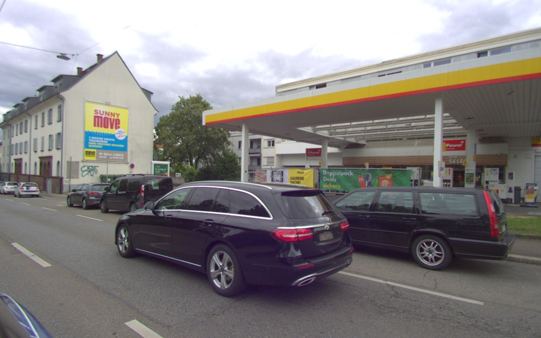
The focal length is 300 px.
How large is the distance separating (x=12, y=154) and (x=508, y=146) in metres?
68.4

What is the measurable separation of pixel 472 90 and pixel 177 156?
112 ft

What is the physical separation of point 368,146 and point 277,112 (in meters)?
17.3

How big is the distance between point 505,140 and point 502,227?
76.3 ft

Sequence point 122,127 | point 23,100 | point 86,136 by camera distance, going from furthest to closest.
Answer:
1. point 23,100
2. point 122,127
3. point 86,136

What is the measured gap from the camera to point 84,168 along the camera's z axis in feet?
109

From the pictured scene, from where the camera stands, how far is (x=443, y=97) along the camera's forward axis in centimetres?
1086

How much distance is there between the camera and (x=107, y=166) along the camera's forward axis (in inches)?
1377

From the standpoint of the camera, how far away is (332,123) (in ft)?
60.3

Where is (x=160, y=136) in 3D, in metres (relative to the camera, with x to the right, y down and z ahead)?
(-15.08, -4.39, 40.18)

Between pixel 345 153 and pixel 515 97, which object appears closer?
pixel 515 97

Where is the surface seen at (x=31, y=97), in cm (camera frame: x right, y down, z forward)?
(-3621, -1054, 4409)

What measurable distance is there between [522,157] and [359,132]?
12.9 meters

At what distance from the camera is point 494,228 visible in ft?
15.4

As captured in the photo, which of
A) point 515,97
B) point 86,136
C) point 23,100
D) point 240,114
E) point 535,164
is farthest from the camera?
point 23,100

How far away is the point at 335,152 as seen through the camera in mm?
35294

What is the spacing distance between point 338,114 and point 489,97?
653cm

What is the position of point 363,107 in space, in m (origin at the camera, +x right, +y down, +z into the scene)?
(4.50, -2.90, 14.51)

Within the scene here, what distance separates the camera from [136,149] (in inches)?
1485

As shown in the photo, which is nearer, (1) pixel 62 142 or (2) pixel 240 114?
(2) pixel 240 114

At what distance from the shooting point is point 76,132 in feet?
107

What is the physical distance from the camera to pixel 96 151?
33967 mm

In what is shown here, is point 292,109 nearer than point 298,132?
Yes
